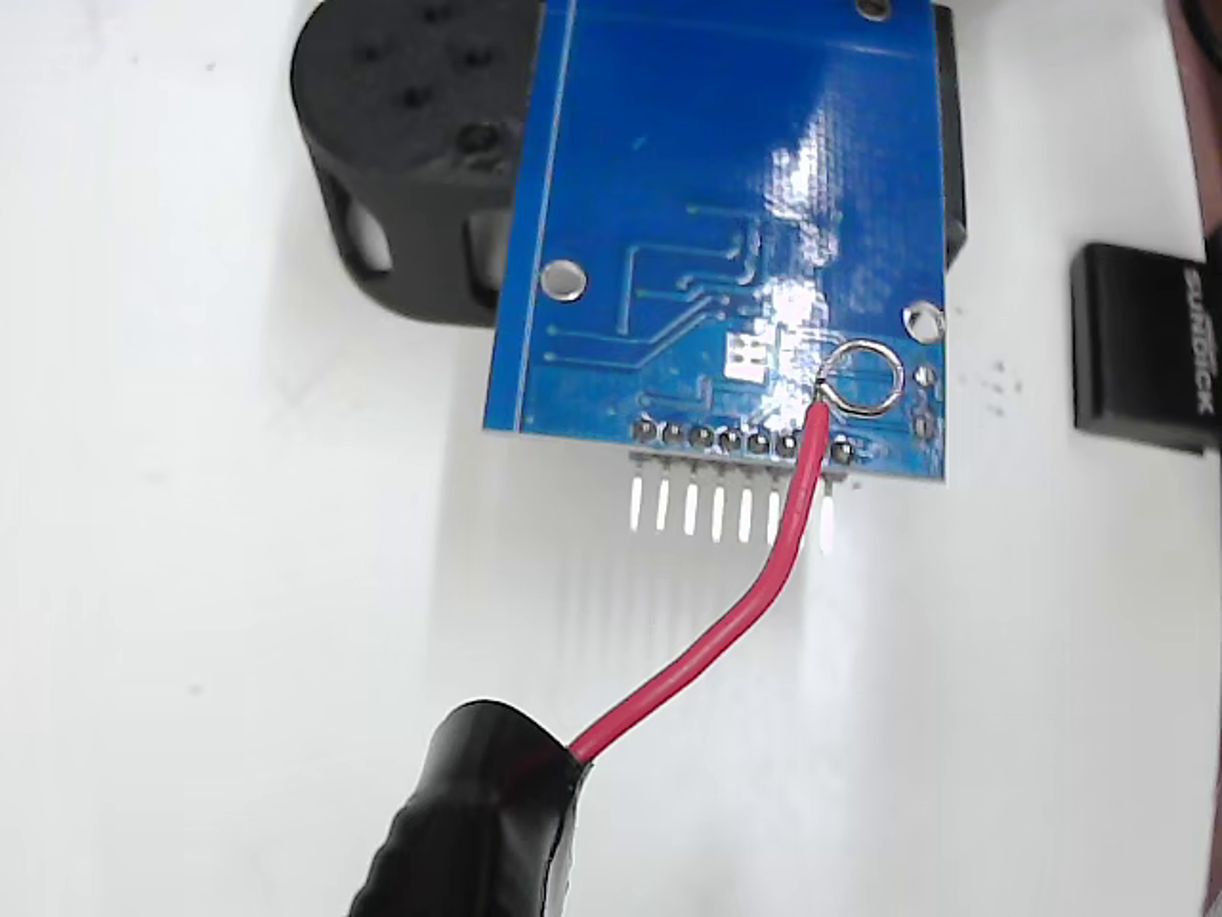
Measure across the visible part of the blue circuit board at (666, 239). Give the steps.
True span: about 8.5 cm
Endpoints: (512, 239), (942, 239)
Apparent span = 942 - 512 = 430 px
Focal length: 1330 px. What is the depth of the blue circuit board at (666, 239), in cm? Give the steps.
Distance = focal length * true span / apparent span = 1330 * 8.5 / 430 = 26.3 cm
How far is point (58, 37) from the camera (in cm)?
36.0
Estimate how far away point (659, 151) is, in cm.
25.5
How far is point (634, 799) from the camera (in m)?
0.296
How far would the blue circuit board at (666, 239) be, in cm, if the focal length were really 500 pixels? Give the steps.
Distance = focal length * true span / apparent span = 500 * 8.5 / 430 = 9.9 cm
